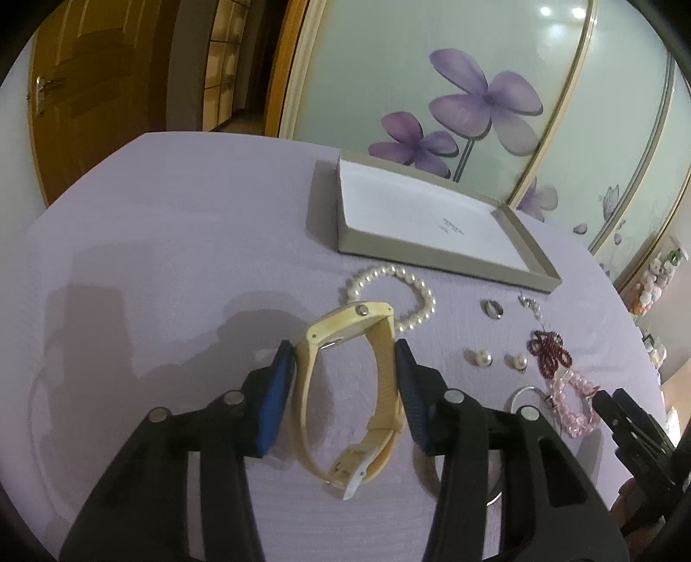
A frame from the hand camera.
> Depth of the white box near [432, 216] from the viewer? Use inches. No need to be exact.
12
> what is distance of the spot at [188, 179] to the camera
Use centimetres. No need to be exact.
25
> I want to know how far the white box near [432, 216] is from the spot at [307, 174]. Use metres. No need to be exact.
0.17
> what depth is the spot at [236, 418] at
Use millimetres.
66
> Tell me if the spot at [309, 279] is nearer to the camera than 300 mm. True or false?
true
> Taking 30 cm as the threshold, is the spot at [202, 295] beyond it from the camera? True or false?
false
